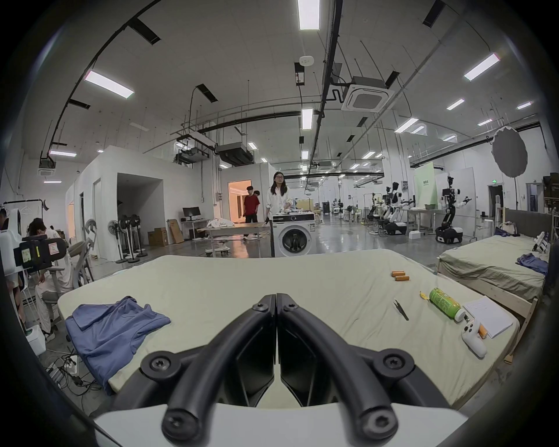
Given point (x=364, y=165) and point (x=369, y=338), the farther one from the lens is point (x=364, y=165).
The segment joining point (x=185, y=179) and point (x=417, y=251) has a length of 7.88 metres.
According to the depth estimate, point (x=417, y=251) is 2.51 metres from the camera.
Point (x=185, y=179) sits 6.01 metres from the camera.
